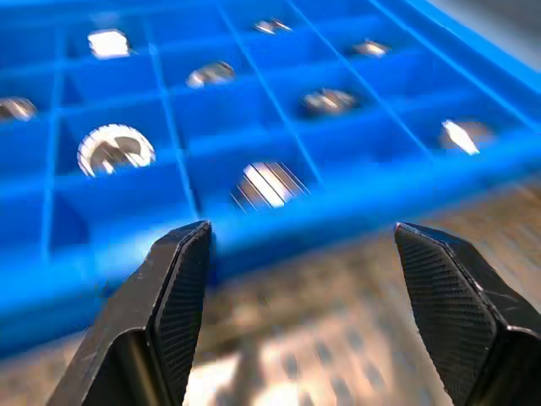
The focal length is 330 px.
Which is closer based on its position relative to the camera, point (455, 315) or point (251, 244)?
point (455, 315)

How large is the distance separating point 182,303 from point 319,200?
0.06 meters

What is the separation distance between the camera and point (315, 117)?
181mm

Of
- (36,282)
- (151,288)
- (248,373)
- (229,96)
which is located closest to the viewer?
(151,288)

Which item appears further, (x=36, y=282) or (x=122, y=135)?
(x=122, y=135)

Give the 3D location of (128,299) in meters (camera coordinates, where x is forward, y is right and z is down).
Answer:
(0.064, -0.026, 0.019)

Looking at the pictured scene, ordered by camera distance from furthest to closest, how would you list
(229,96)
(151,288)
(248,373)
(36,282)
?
1. (229,96)
2. (248,373)
3. (36,282)
4. (151,288)

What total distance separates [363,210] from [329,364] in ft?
0.22

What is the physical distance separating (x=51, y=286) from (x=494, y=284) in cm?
10.7

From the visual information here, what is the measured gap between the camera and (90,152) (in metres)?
0.15

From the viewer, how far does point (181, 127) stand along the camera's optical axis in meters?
0.18

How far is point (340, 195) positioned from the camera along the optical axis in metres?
0.11

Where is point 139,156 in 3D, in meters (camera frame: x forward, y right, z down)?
(0.162, -0.062, -0.023)

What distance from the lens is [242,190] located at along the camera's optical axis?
0.475 ft

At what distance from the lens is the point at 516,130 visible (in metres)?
0.15

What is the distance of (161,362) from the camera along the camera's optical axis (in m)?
0.06

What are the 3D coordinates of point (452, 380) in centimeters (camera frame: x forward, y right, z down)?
(7.1, 4.1, 3.8)

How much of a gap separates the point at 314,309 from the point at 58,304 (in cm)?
9.8

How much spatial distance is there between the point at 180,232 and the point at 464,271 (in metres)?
0.07

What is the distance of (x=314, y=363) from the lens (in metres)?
0.13

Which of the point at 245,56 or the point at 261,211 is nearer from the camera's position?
the point at 261,211

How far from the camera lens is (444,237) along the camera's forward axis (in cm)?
8.3

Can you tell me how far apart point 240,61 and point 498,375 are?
0.649 feet
